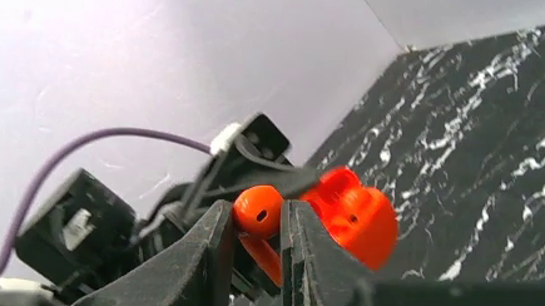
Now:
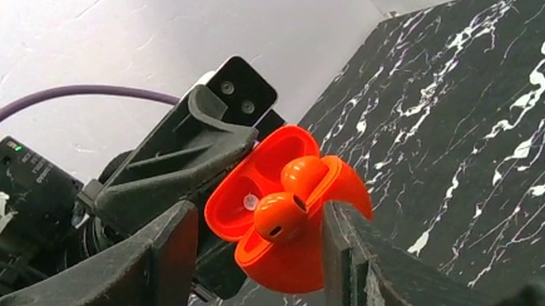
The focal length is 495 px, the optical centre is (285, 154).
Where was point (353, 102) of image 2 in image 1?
[375, 131]
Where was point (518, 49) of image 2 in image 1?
[541, 92]
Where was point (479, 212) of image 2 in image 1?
[511, 245]
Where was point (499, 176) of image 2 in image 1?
[529, 211]
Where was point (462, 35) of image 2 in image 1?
[485, 74]
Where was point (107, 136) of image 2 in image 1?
[135, 153]
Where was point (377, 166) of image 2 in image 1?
[404, 195]
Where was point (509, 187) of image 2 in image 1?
[539, 223]
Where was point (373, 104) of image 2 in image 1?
[397, 135]
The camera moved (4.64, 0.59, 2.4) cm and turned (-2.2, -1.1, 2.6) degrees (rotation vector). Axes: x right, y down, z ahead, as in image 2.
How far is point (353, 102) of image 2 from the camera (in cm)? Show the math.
Same point in image 1: (375, 131)
Lens distortion: small
With the camera's turn undone = (375, 131) rotated by (2.2, 1.1, -2.6) degrees = (384, 107)
Shift in x = 384 - 353 = 31 px
Pixels from centre = 384 - 285 = 99 px
Depth = (focal length * move right - pixels from centre * move ahead) / shift = (495 * 4.64 - 99 * 2.4) / 31 = (2296.8 - 237.6) / 31 = 2059.2 / 31 = 66.4 cm
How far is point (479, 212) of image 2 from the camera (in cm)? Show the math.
Same point in image 1: (511, 245)
Lens distortion: small
With the camera's turn undone = (511, 245) rotated by (2.2, 1.1, -2.6) degrees = (525, 216)
Shift in x = 525 - 479 = 46 px
Pixels from centre = 525 - 285 = 240 px
Depth = (focal length * move right - pixels from centre * move ahead) / shift = (495 * 4.64 - 240 * 2.4) / 46 = (2296.8 - 576) / 46 = 1720.8 / 46 = 37.4 cm
